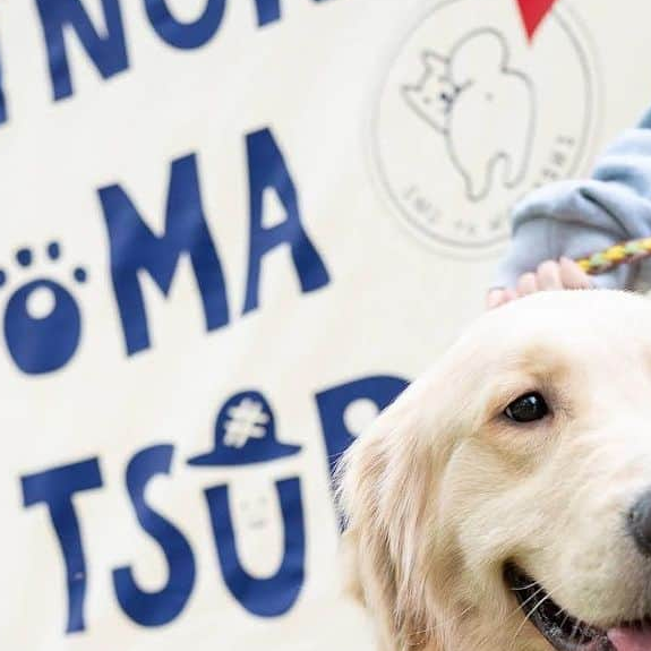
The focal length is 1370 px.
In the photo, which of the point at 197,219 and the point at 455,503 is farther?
the point at 197,219

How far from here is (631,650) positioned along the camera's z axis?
1309 mm

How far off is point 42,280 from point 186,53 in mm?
575

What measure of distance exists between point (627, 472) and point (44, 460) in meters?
1.85

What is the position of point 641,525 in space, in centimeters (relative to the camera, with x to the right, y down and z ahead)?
(29, 18, 125)

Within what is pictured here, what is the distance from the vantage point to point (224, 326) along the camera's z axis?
2.75 meters

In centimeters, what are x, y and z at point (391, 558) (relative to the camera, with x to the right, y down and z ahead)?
(8, 28, 164)

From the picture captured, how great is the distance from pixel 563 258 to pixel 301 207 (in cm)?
100

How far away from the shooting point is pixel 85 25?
2.94 metres

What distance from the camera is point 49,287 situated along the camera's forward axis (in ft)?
9.63

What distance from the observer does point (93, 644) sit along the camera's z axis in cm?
281

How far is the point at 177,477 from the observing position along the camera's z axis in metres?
2.77

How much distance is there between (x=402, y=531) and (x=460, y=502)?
0.11m

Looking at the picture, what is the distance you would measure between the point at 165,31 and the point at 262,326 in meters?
0.66

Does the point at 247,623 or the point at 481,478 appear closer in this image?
the point at 481,478

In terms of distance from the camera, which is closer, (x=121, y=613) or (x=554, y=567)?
(x=554, y=567)

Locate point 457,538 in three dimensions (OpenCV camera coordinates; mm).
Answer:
(150, 241, 1540)

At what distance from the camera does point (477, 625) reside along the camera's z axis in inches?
60.5

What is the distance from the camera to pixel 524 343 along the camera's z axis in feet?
4.88

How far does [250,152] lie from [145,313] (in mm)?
403

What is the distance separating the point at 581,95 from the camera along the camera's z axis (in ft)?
7.99
